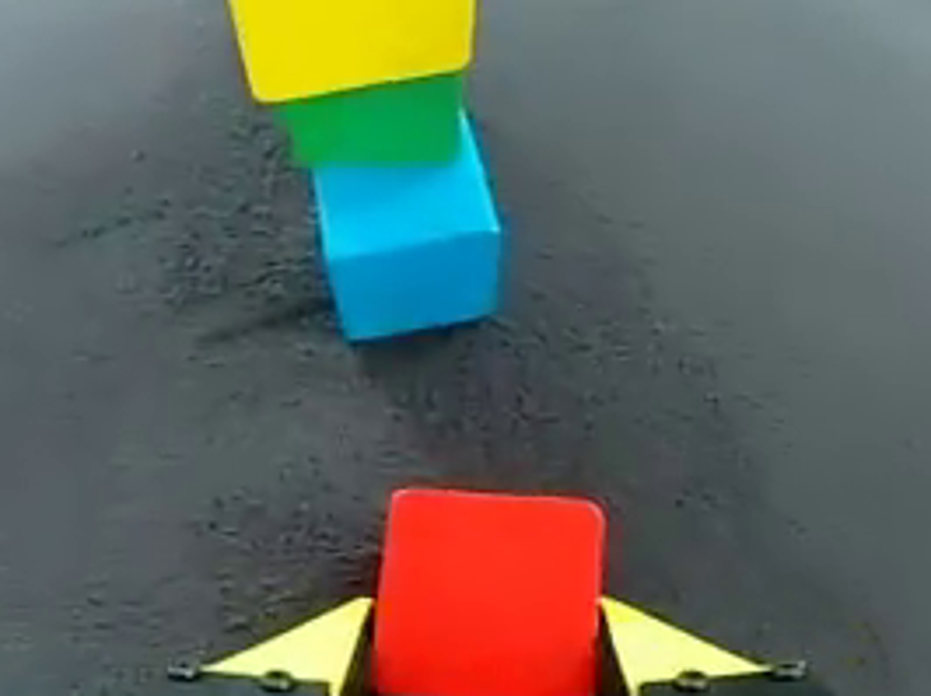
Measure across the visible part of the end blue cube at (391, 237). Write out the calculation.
True span ≈ 3.0 cm
Edge pixels: (322, 255), (495, 212)
Span in the image = √((495 − 322)² + (255 − 212)²) = 178 px
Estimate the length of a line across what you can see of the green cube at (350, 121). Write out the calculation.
True span ≈ 2.9 cm
Edge pixels: (285, 123), (460, 118)
Span in the image = √((460 − 285)² + (123 − 118)²) = 175 px
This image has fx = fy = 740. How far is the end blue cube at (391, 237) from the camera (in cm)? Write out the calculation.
Depth = focal length × true span ÷ span in the image = 740 × 3.0 ÷ 178 = 12.5 cm
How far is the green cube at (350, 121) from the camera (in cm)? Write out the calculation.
Depth = focal length × true span ÷ span in the image = 740 × 2.9 ÷ 175 = 12.3 cm
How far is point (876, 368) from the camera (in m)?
0.149
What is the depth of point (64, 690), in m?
0.109
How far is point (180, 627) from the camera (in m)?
0.117
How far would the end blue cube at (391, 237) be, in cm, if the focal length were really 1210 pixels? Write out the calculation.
Depth = focal length × true span ÷ span in the image = 1210 × 3.0 ÷ 178 = 20.4 cm
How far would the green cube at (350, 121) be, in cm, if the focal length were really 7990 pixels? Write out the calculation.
Depth = focal length × true span ÷ span in the image = 7990 × 2.9 ÷ 175 = 132.4 cm
